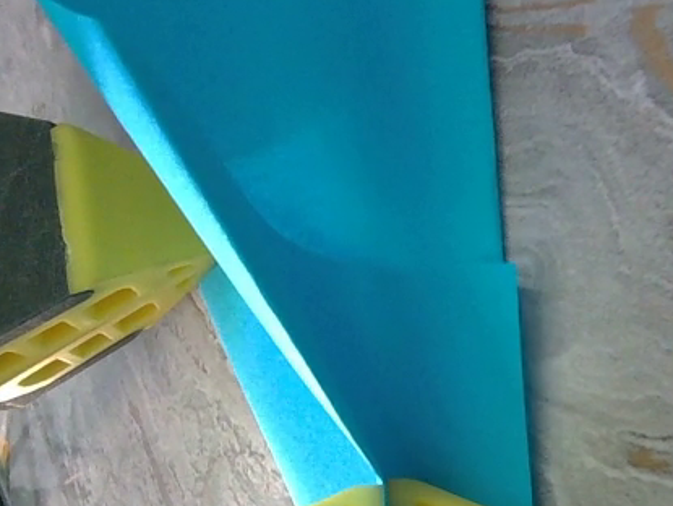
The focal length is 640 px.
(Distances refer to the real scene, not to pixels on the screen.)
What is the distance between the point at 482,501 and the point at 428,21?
0.066 meters

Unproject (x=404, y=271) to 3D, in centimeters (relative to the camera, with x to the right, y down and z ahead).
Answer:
(1.0, 0.3, 8.8)

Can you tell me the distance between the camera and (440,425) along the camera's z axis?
0.085 m

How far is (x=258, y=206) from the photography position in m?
0.094

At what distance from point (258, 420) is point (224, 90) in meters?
0.072

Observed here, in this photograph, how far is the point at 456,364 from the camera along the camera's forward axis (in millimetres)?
84

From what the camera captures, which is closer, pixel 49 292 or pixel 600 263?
pixel 600 263

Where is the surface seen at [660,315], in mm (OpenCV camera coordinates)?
(36, 7, 67)

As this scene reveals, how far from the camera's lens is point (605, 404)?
7.2cm

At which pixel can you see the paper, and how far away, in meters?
(344, 96), 0.091 meters

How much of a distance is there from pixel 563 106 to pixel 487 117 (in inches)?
0.42

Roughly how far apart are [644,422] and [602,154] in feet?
0.103

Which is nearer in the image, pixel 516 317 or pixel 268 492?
pixel 516 317

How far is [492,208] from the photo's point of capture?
8.4cm

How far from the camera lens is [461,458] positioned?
84 millimetres

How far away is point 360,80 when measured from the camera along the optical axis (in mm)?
91

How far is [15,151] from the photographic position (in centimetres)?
12.6

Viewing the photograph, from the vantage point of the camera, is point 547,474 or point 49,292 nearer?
point 547,474
